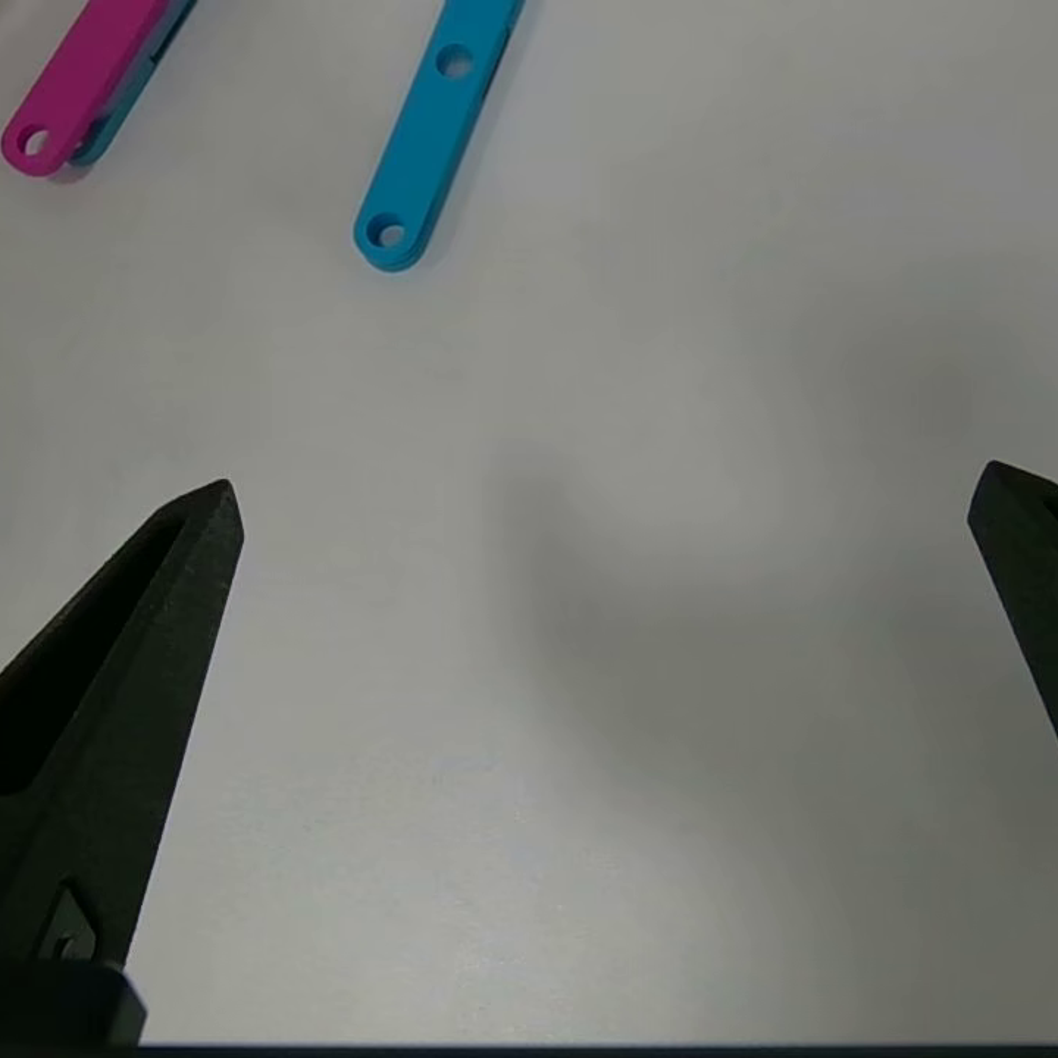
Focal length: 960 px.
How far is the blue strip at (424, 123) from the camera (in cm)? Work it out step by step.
True size ≈ 2.0 cm
Endpoints: (399, 114), (468, 141)
Size in the image = √((468 − 399)² + (141 − 114)²) = 74 px
Depth = focal length × true size / size in the image = 960 × 2.0 / 74 = 25.9 cm
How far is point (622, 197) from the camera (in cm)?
24.4
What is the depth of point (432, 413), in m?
0.241
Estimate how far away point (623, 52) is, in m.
0.251
